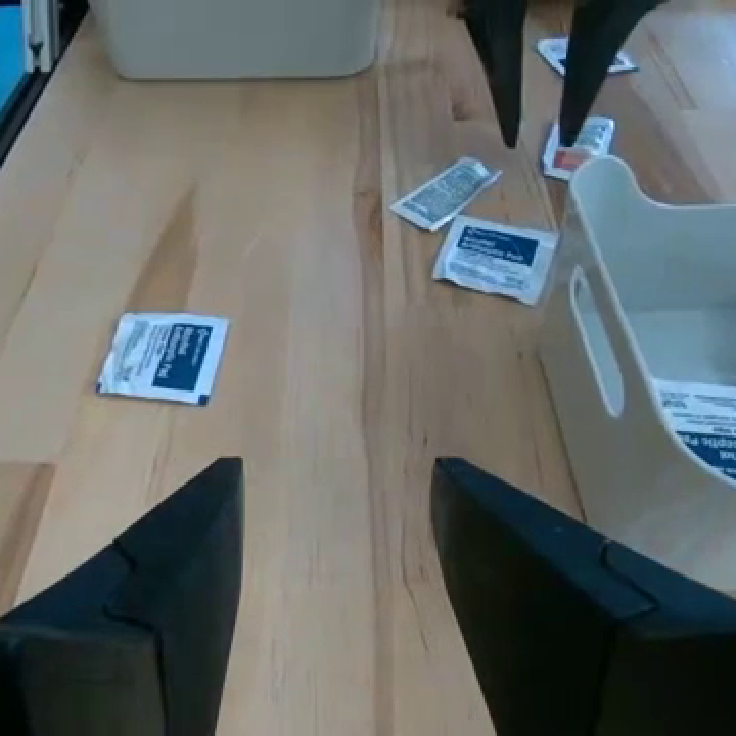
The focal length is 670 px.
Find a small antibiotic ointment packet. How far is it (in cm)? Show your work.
Location: (164, 354)
Opposite edges: (111, 349), (217, 362)
Span in the image = √((217 − 111)² + (362 − 349)²) = 107 px
Actual span ≈ 4.9 cm
Distance = focal length × actual span ÷ span in the image = 670 × 4.9 ÷ 107 = 30.7 cm
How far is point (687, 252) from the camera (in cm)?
26.6
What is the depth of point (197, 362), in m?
0.293
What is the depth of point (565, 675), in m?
0.066
